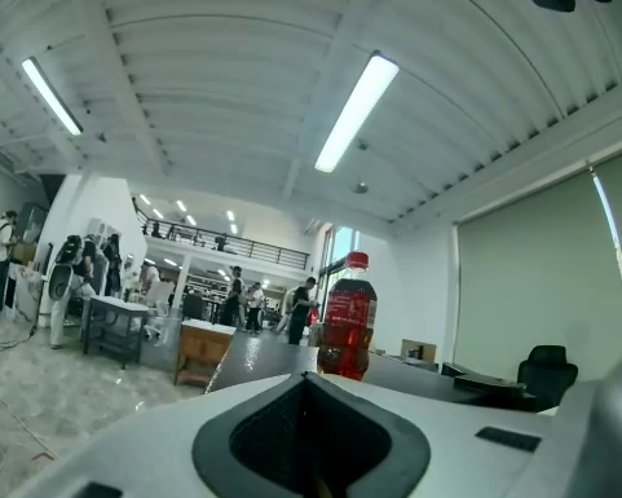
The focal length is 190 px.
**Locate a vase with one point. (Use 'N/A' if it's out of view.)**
N/A

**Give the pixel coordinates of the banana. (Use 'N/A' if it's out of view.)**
N/A

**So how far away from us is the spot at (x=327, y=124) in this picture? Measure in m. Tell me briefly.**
Maybe 1.78 m.

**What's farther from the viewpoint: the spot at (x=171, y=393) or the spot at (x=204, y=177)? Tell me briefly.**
the spot at (x=204, y=177)

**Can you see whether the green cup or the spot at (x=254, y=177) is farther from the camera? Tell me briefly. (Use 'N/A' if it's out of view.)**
N/A

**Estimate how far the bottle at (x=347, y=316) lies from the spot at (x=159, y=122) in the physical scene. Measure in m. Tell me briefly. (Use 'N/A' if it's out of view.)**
About 2.83 m.

